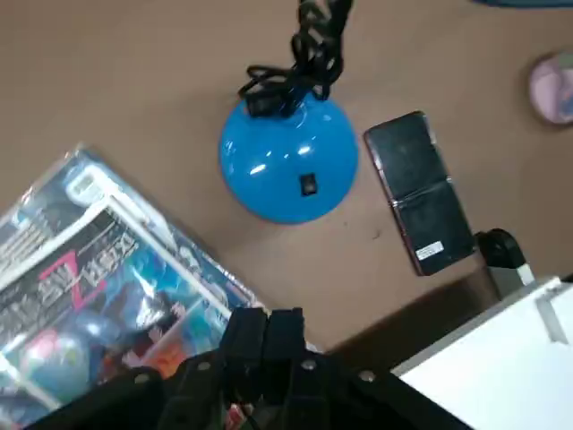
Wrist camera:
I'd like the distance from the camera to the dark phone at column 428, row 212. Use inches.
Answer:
14.6 inches.
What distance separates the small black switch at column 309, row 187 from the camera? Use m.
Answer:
0.317 meters.
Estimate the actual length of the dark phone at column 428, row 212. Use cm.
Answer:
16.6 centimeters.
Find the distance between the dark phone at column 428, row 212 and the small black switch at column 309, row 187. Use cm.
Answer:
14.3 centimeters.
